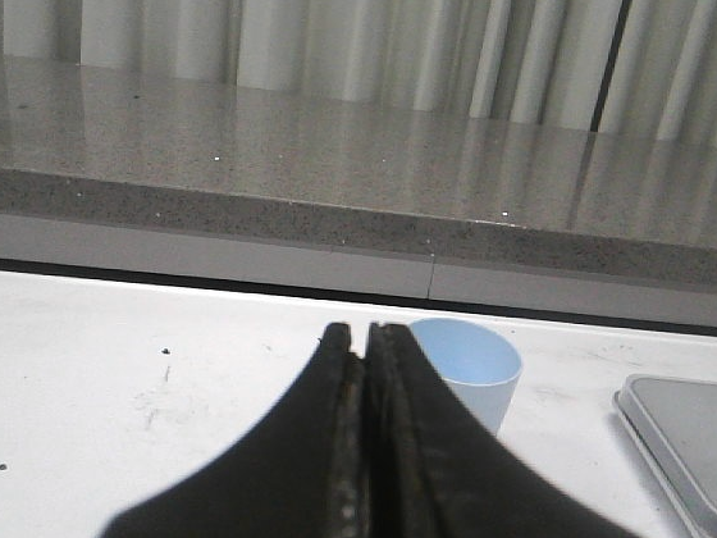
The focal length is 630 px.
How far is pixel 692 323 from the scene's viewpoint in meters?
0.641

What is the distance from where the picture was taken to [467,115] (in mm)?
1180

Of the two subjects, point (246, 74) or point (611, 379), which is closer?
point (611, 379)

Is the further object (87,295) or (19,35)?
(19,35)

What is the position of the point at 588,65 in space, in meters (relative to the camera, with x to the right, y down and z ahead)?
(0.431, -0.381, 1.152)

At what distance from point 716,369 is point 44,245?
0.623 meters

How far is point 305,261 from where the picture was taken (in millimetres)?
596

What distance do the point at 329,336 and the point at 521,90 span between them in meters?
1.149

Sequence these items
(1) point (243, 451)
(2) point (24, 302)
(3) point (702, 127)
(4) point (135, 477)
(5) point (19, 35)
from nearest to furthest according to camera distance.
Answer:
1. (1) point (243, 451)
2. (4) point (135, 477)
3. (2) point (24, 302)
4. (5) point (19, 35)
5. (3) point (702, 127)

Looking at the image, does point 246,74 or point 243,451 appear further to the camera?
point 246,74

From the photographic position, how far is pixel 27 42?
3.540 ft

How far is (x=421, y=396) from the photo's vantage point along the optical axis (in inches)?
3.69

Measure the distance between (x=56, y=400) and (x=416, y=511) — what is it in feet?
1.364

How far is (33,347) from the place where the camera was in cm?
48.0

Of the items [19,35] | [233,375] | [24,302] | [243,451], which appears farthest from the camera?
[19,35]

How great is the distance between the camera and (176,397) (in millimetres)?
444

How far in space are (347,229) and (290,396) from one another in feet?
1.602

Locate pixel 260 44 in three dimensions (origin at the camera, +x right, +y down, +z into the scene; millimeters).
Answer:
(-176, -404, 1111)

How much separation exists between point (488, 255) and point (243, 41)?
0.748 m

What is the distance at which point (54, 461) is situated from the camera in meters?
0.377

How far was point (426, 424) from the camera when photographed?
0.279 feet

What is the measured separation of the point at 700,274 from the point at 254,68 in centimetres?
83.2

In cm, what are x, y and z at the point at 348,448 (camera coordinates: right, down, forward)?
(-0.1, 2.3, 8.2)
